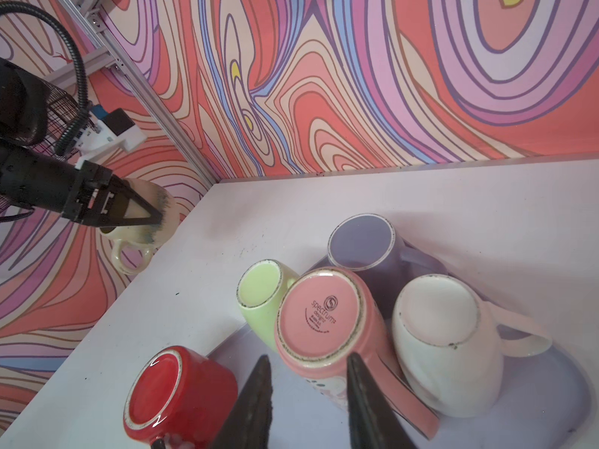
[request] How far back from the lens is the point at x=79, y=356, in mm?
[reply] Approximately 518 mm.
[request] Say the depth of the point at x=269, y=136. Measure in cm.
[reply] 59.7 cm, roughly.
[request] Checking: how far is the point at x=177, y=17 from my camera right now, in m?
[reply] The camera is 0.493 m from the point at x=177, y=17.
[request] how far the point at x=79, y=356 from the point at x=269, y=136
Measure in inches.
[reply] About 23.1 in, straight-line.
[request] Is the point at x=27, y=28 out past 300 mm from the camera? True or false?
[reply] true
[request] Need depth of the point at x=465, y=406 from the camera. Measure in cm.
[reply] Roughly 18.9 cm.
